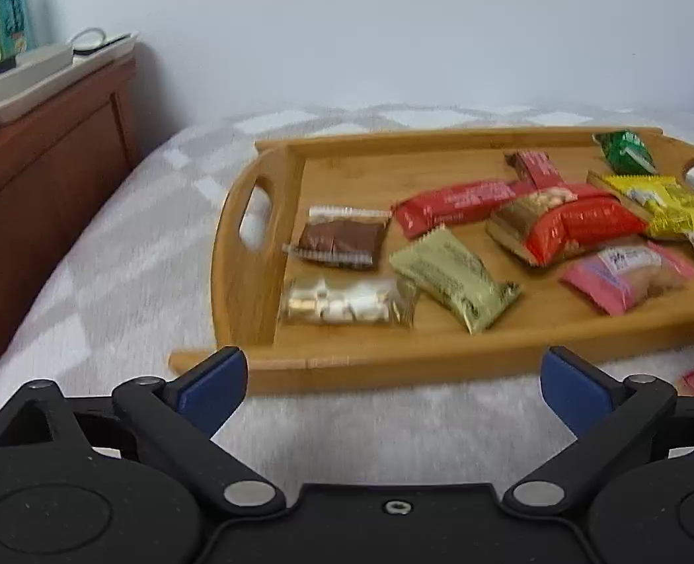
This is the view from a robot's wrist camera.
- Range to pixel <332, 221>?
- About 30.4 cm
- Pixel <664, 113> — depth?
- About 55.1 cm
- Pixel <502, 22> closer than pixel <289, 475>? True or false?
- False
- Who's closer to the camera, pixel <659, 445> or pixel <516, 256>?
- Pixel <659, 445>
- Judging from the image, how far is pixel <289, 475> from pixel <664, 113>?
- About 65.9 cm
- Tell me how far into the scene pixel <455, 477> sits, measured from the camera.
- About 18.6 cm
